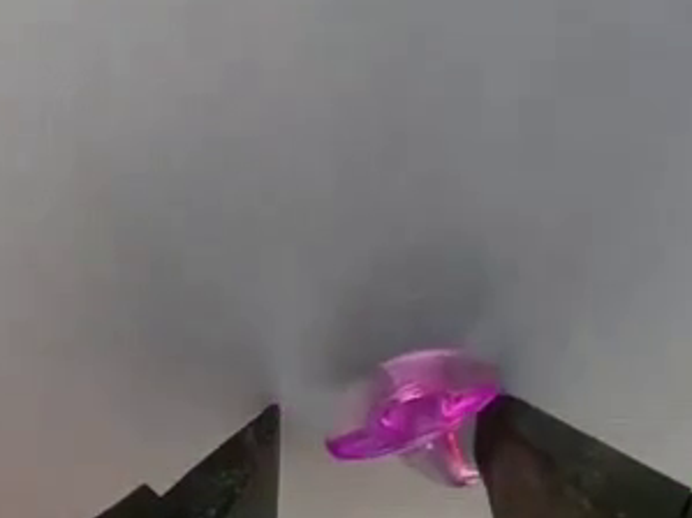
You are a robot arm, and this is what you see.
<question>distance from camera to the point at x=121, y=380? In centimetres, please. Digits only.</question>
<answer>10.0</answer>
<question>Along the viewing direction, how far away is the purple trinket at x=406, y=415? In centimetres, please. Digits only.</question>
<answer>10.1</answer>
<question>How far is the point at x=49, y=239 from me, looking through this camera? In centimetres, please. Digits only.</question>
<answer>9.3</answer>
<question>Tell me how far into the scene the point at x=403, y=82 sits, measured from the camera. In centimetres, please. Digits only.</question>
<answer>8.7</answer>
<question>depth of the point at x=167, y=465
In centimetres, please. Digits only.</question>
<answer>10.4</answer>
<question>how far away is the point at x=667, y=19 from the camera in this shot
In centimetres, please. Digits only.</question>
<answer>8.5</answer>
